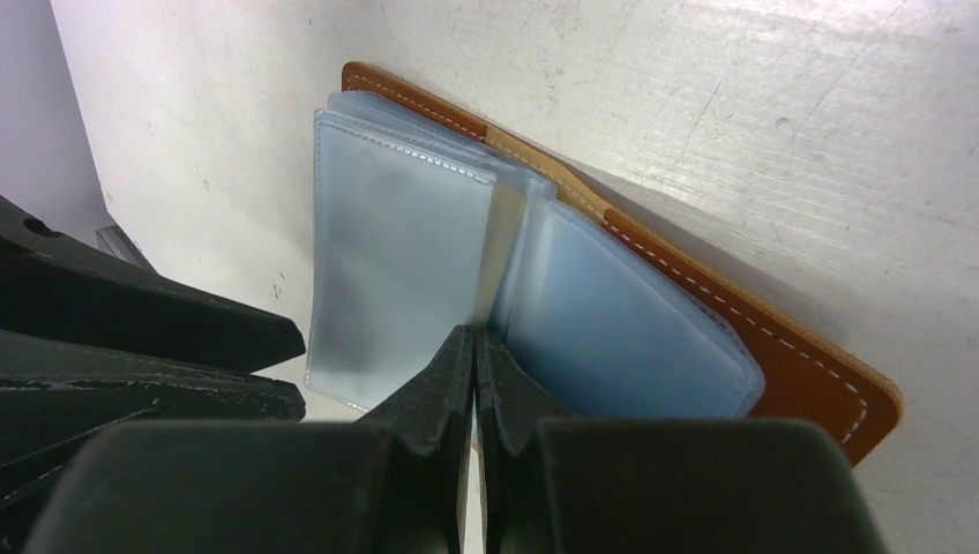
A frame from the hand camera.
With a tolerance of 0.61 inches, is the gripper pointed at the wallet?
No
